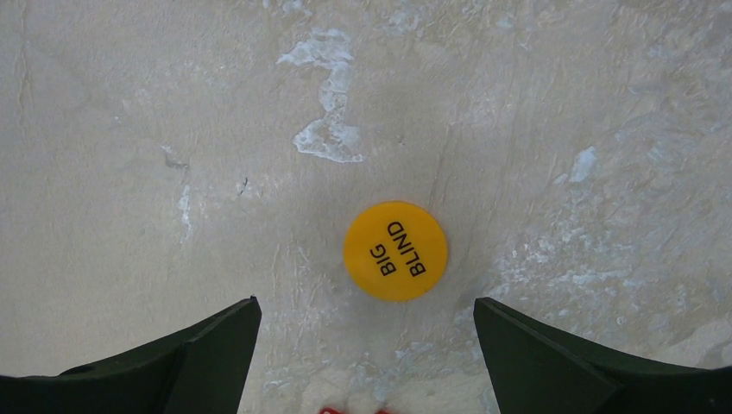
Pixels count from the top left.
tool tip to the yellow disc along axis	3.6 cm
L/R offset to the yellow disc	Right: 1.3 cm
